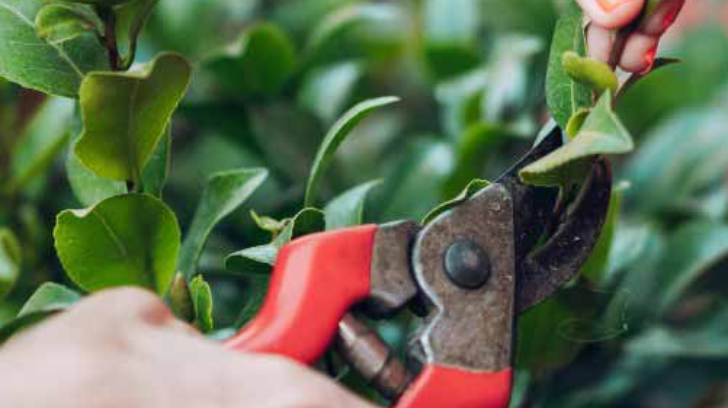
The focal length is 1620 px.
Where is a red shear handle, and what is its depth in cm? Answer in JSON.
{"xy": [310, 294], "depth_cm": 48.6}
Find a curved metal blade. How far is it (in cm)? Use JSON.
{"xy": [567, 241], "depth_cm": 53.0}
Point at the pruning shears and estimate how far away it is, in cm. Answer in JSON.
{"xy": [436, 288], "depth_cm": 50.7}
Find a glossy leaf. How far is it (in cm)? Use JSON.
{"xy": [21, 38], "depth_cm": 52.5}
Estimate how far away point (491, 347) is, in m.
0.50
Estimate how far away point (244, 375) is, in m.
0.44
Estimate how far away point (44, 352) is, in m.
0.43
